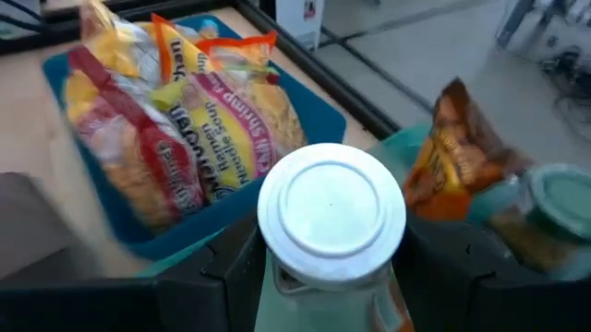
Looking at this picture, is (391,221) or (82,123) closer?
(391,221)

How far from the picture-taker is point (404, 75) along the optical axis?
1.922 m

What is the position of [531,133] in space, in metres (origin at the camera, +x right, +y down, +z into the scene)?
(1.260, -0.189, 1.592)

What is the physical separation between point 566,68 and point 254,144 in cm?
259.4

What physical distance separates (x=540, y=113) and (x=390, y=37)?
110.8 centimetres

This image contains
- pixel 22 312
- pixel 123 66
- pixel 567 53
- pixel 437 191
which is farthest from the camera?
pixel 567 53

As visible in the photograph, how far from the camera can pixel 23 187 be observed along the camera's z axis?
0.192 m

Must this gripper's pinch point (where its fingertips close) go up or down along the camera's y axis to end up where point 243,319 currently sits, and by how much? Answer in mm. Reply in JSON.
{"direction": "down", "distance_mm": 18}

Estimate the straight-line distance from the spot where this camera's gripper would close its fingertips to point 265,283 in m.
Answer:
0.136

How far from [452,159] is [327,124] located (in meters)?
0.110

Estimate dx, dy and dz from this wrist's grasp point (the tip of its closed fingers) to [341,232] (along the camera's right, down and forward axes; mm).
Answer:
(2, -1, -26)

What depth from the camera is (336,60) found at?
202.1 centimetres

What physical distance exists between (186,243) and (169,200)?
29 millimetres

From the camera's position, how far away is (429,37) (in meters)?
2.253

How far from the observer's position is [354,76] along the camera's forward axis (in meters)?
1.907

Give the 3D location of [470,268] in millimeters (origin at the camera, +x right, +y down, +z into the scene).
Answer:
(36, 21, 62)

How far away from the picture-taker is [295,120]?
25.8 cm

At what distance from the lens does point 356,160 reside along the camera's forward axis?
0.095m

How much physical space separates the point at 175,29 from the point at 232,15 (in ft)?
0.872

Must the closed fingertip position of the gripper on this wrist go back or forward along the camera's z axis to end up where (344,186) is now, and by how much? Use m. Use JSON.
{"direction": "back", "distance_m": 0.018}

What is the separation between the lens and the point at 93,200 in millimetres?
268

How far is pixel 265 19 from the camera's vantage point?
1.523 feet

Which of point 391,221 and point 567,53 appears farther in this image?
point 567,53

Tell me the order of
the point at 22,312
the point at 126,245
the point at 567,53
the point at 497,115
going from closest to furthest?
the point at 22,312 → the point at 126,245 → the point at 497,115 → the point at 567,53

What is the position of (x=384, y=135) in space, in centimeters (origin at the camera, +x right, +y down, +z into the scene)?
(8.9, -3.4, 30.5)

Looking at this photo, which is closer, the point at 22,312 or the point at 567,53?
the point at 22,312

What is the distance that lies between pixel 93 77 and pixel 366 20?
8.428ft
